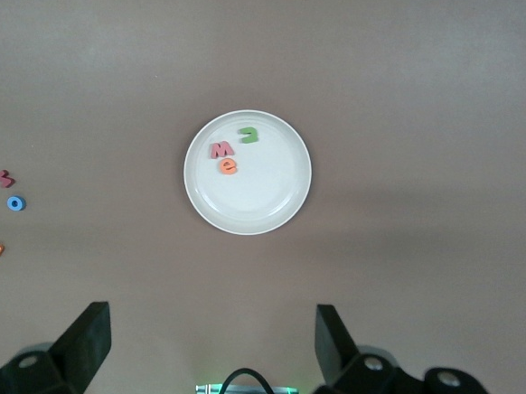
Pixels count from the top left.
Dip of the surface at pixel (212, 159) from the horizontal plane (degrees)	5
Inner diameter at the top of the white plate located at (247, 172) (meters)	0.19
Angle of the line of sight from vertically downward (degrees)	15
